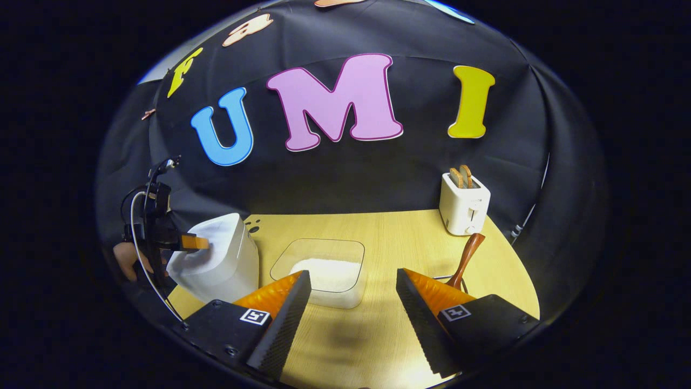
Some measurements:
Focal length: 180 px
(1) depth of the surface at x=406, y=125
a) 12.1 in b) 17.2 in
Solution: b
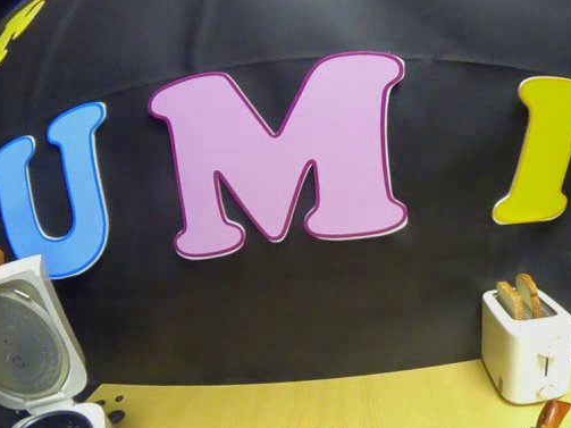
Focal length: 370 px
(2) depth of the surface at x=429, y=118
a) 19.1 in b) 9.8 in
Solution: a
